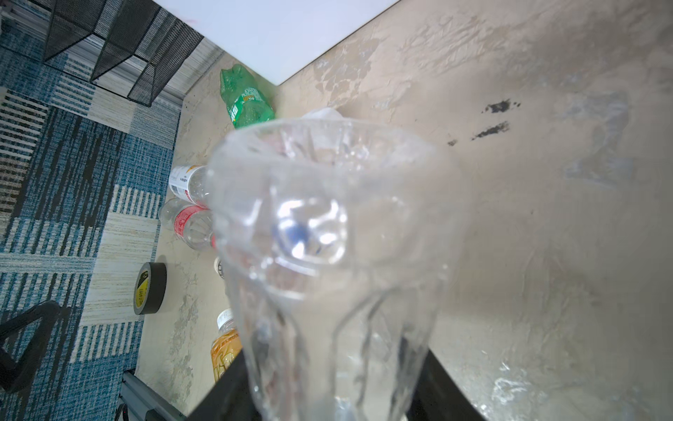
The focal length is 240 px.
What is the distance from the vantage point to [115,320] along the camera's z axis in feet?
1.912

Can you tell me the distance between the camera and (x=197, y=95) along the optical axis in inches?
25.58

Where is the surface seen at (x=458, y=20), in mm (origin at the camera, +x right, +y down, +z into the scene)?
(115, -160, 216)

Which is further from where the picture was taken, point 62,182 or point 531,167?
point 62,182

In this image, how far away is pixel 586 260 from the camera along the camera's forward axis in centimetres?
13.7

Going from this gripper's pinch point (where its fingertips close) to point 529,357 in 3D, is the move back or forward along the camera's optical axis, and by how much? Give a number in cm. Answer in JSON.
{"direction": "forward", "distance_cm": 4.9}

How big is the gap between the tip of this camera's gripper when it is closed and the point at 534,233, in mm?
149

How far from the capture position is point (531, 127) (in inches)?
6.53

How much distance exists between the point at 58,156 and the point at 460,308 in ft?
2.759

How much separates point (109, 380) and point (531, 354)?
0.830 metres

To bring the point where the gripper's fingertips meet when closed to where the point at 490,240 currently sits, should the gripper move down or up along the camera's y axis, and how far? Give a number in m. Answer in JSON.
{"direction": "up", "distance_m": 0.029}

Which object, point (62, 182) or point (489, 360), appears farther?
point (62, 182)

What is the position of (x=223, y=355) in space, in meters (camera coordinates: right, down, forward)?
(-0.112, 0.143, 0.245)

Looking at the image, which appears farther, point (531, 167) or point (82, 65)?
point (82, 65)

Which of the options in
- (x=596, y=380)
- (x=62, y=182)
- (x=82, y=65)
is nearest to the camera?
(x=596, y=380)

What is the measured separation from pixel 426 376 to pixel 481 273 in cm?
12.6

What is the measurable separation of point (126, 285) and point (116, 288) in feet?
0.063

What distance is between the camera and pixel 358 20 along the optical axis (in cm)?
28.1

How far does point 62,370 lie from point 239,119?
2.148 ft

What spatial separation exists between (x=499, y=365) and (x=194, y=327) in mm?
438

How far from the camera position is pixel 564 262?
0.142m

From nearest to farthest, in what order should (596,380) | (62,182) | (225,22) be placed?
(596,380)
(225,22)
(62,182)

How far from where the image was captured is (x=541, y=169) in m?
0.158

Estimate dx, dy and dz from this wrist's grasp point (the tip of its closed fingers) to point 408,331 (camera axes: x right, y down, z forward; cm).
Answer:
(3.3, -0.2, 0.6)

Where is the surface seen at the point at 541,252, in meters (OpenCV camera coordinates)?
(0.132, 0.026, 0.150)

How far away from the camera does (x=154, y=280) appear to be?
51.0 centimetres

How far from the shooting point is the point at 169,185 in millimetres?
426
